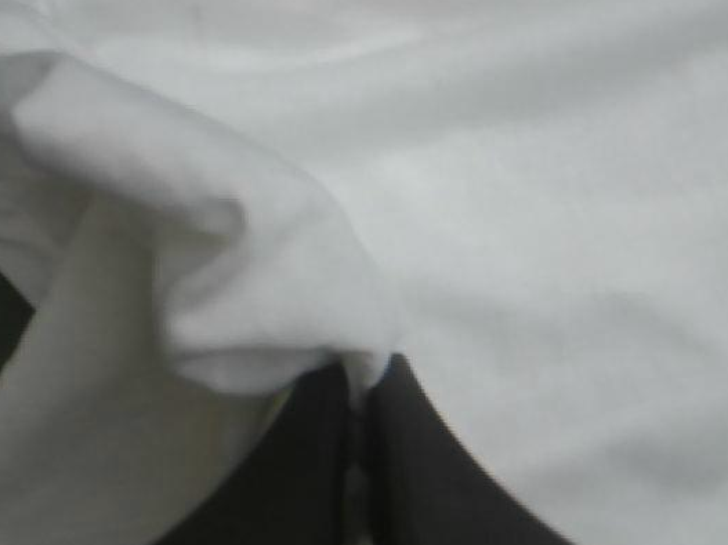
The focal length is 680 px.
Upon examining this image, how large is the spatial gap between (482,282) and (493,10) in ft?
0.240

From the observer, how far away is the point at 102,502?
164 millimetres

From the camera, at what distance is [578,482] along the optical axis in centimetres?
18.3

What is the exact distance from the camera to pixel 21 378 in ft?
0.516

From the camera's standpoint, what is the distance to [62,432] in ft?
0.522

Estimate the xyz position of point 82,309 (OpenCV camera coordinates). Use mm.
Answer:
(-63, 8, 154)

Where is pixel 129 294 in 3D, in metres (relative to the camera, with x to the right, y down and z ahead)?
(-0.052, 0.005, 0.152)

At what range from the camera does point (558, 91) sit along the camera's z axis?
7.26 inches

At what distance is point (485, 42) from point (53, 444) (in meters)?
0.145

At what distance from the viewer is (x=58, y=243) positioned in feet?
0.512

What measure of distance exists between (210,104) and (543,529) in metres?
0.126

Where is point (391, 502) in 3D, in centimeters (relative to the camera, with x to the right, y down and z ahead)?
(0.3, 2.5, 7.8)

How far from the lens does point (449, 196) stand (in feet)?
0.593

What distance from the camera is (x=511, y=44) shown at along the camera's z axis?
17.8 centimetres

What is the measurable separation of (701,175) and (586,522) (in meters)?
0.101

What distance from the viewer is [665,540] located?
0.634 feet

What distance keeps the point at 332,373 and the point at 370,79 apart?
9.1 centimetres

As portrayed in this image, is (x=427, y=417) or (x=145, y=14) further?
(x=145, y=14)

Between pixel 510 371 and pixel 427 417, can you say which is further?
pixel 510 371

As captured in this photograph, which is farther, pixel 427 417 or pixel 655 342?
pixel 655 342

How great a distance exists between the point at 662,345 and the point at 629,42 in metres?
0.084
